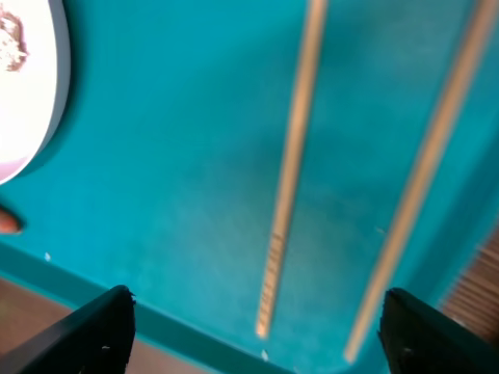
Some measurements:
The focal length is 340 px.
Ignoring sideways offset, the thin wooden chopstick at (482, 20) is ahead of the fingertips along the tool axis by 8.0 centimeters.
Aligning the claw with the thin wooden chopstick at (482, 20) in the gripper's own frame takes 9.1 centimeters right and 7.6 centimeters up.
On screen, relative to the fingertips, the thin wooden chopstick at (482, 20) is higher.
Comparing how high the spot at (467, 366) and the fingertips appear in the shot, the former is lower.
